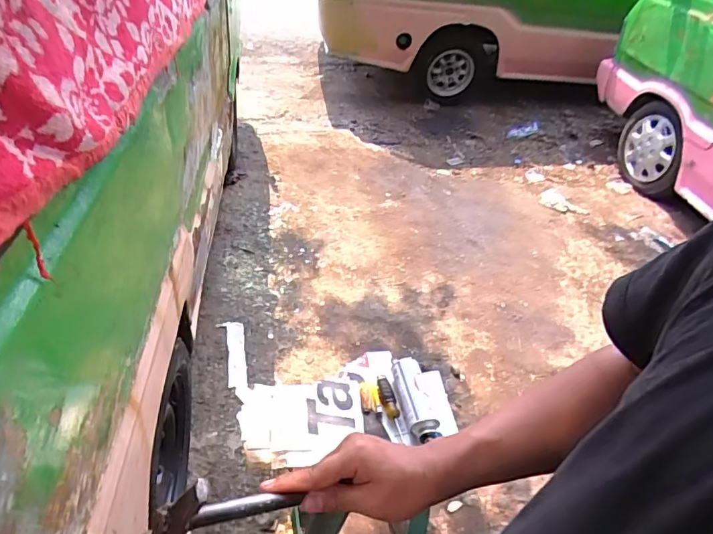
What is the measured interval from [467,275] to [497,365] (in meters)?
0.458

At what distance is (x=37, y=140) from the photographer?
39.0cm

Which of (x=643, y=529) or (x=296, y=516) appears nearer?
(x=643, y=529)

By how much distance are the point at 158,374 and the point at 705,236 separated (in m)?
0.786

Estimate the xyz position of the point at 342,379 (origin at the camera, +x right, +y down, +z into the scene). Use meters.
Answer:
(-0.034, 0.256, 1.140)

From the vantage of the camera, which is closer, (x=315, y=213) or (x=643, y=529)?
(x=643, y=529)

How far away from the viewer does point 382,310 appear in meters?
1.941

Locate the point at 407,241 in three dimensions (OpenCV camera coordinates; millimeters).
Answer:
(225, -113, 2275)

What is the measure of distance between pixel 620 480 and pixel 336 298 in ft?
5.640

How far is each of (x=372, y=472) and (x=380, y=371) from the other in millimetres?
732

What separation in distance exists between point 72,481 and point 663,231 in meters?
2.672

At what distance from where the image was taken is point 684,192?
2402 mm

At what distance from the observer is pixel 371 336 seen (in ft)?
6.044

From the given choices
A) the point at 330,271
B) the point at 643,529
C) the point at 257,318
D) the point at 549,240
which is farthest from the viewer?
the point at 549,240

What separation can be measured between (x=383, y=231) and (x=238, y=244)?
0.657 meters

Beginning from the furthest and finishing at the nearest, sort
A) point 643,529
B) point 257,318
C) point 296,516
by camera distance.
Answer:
point 257,318, point 296,516, point 643,529

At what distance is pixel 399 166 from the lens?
2762 mm

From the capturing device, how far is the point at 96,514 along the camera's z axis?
21.97 inches

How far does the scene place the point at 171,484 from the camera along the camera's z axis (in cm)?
120.6

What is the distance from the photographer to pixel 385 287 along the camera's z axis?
2039 millimetres

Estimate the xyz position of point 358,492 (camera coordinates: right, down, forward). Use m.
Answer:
(0.001, 0.186, 0.414)

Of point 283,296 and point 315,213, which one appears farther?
point 315,213

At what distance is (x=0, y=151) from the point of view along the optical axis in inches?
13.27
